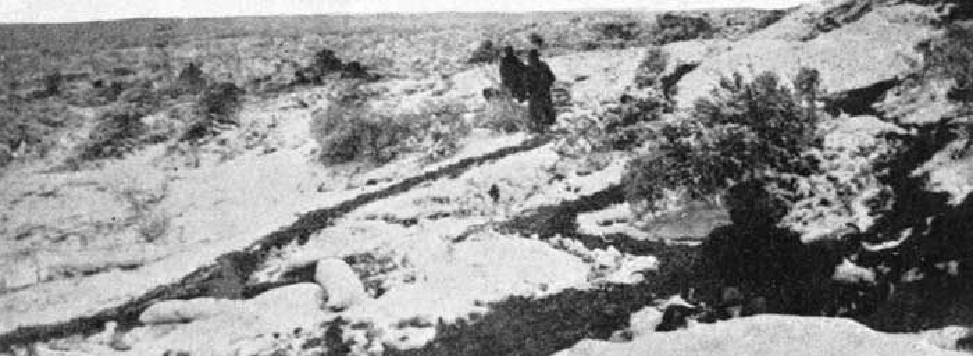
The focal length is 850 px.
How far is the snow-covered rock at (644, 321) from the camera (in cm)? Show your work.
Opposite edges: (628, 320), (662, 320)
Actual size ≈ 27.8 cm
Apparent size = 662 - 628 = 34 px
Depth = focal length · actual size / apparent size = 850 · 27.8 / 34 = 695.0 cm
